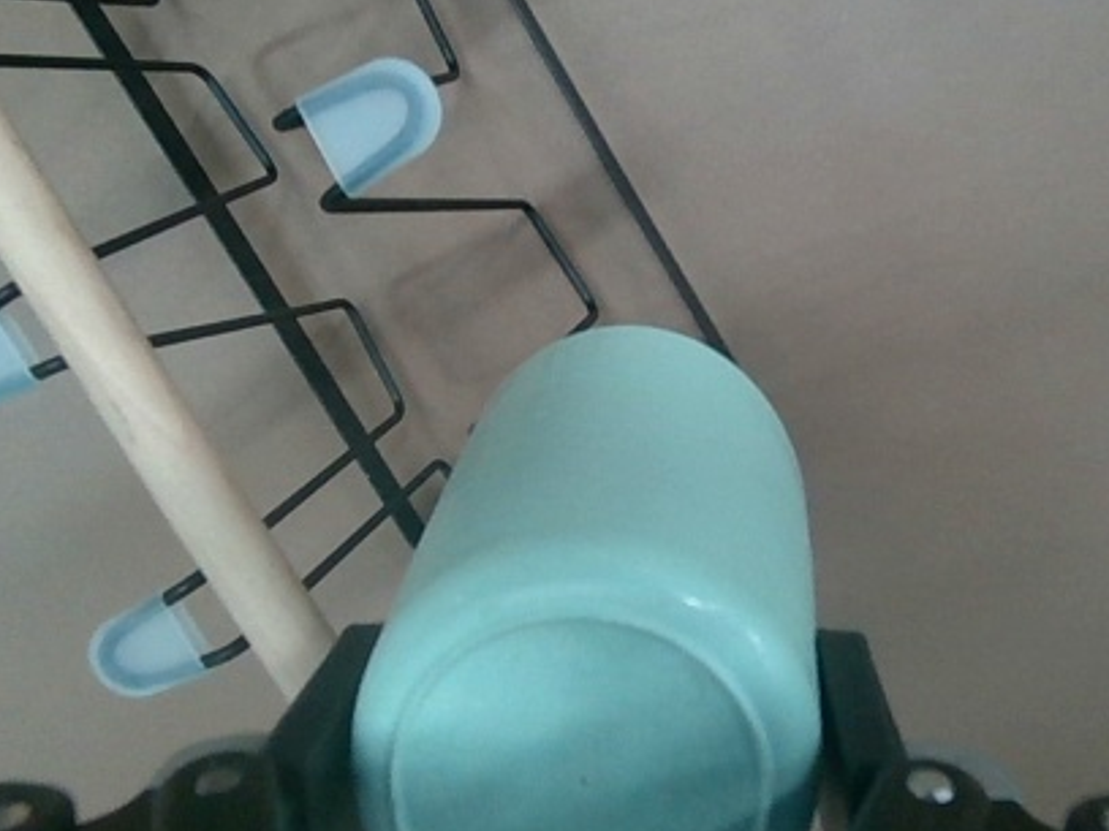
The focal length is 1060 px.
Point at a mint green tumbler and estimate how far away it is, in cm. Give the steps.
Position in the image: (585, 715)
Edge pixels: (384, 635), (814, 635)
Size in pixels = 814 − 384 = 430 px
Physical size ≈ 5.0 cm
Distance from the camera = focal length × physical size ÷ size in pixels = 1060 × 5.0 ÷ 430 = 12.3 cm
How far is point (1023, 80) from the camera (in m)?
0.32
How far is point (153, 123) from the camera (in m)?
0.34
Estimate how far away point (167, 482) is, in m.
0.18
